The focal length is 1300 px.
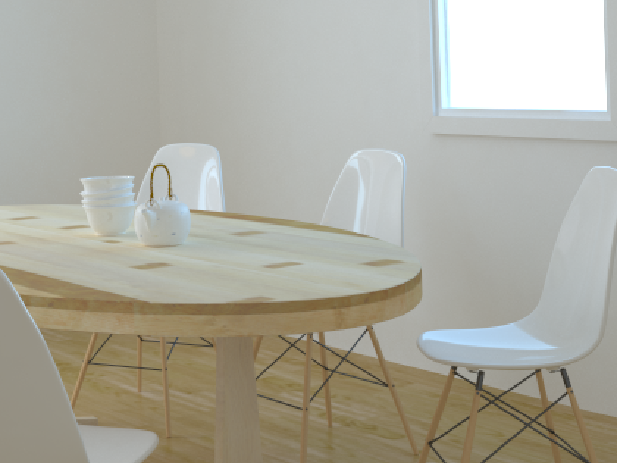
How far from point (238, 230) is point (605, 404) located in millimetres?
1484

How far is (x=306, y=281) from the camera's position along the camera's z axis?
282 centimetres

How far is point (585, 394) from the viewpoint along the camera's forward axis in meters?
4.45

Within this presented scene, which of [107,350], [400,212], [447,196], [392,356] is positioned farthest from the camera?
[107,350]

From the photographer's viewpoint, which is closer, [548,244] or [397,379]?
[548,244]

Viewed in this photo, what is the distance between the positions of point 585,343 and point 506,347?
0.24 metres

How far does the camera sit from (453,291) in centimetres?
487

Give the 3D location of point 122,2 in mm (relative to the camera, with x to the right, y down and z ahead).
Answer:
(-889, -1090, 6117)

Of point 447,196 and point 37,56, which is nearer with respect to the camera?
point 447,196

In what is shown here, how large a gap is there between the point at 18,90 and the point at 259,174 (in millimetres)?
1167

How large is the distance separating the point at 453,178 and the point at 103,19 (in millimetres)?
2117

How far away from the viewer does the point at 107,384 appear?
496cm

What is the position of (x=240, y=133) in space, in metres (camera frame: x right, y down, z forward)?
(-0.31, -0.44, 5.80)

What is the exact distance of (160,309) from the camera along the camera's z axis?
2631 mm

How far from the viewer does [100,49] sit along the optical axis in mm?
6065

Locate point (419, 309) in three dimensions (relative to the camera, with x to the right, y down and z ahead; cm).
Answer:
(42, 29, 503)

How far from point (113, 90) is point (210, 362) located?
156 centimetres

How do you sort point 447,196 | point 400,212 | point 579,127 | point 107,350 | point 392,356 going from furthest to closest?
1. point 107,350
2. point 392,356
3. point 447,196
4. point 579,127
5. point 400,212

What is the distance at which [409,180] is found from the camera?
4.98 meters

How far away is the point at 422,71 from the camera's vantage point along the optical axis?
4785 millimetres

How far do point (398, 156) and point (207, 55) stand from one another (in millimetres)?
2124

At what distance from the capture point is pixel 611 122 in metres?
4.15

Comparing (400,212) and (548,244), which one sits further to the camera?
(548,244)
